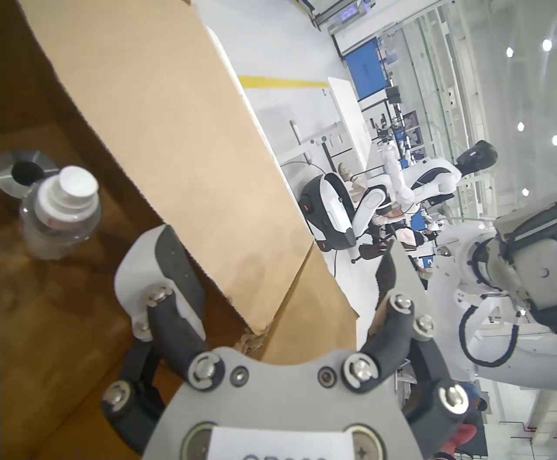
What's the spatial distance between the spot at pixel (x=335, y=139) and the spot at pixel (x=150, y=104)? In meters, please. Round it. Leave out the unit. 3.2
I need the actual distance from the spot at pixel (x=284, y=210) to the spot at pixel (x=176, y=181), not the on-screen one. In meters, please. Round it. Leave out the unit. 0.1
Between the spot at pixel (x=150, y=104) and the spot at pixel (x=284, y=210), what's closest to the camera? spot at pixel (x=150, y=104)
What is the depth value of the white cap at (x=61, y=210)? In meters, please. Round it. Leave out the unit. 0.1
